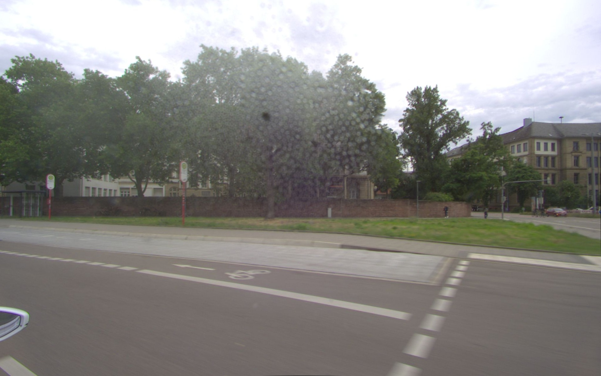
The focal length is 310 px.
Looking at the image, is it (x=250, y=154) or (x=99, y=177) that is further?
(x=99, y=177)

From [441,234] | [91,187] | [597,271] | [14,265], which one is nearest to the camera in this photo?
[597,271]

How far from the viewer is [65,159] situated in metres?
34.3

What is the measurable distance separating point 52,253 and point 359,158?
2994 cm

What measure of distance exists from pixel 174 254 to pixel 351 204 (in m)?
30.8

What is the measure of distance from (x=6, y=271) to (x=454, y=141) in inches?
2391

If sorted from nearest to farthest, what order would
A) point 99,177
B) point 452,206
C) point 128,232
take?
point 128,232 < point 452,206 < point 99,177

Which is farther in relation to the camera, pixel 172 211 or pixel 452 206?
pixel 452 206

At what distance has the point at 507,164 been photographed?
50308 mm

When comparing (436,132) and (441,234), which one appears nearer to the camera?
(441,234)

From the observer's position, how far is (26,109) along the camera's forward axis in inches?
1287

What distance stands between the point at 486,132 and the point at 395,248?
5333 centimetres

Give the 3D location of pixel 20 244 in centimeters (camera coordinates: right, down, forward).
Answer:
(-1105, 192, 1211)

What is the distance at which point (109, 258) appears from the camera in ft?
28.2

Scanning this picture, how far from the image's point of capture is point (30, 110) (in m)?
33.2

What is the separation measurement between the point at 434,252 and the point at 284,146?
38.0ft

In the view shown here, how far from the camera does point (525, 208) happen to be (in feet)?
252

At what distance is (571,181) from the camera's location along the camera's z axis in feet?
250

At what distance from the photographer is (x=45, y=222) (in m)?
21.2

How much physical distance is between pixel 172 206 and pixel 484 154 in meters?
50.3

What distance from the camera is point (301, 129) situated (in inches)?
708

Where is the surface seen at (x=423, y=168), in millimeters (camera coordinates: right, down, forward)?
(21606, -4321, 54354)

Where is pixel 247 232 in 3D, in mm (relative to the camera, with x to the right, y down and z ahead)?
(-2389, 1656, 13754)
